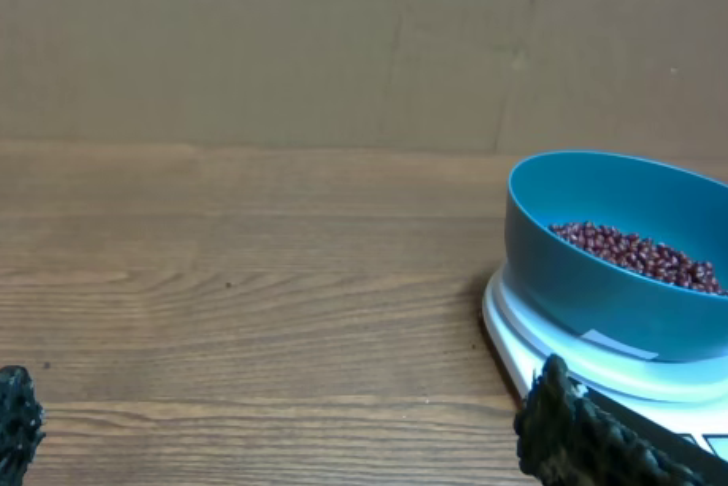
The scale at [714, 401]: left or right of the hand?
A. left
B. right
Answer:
B. right
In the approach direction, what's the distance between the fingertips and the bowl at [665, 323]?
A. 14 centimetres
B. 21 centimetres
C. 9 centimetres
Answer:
A. 14 centimetres
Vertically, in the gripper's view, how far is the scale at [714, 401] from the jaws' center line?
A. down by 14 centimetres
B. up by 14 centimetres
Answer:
A. down by 14 centimetres
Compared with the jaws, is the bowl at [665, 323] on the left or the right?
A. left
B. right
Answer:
B. right
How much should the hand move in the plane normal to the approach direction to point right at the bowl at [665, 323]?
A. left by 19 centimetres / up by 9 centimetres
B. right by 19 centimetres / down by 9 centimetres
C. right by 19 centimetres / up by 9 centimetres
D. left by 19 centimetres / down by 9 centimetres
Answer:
B. right by 19 centimetres / down by 9 centimetres
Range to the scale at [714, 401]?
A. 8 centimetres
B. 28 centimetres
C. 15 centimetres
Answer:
B. 28 centimetres
